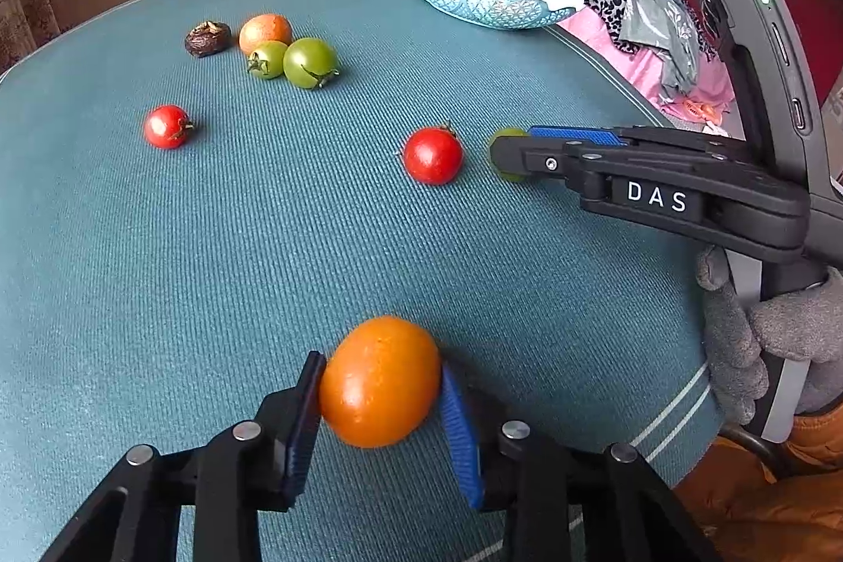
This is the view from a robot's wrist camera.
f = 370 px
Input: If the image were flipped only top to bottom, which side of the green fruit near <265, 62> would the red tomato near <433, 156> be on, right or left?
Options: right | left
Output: right
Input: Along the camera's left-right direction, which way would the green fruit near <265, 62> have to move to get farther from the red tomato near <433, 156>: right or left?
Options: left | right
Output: left
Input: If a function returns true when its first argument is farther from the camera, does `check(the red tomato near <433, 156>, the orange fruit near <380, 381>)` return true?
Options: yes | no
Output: yes
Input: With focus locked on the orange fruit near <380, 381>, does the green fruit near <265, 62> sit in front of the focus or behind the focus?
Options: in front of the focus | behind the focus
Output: behind the focus
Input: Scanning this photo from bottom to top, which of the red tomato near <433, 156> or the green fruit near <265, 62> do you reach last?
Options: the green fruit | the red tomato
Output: the green fruit
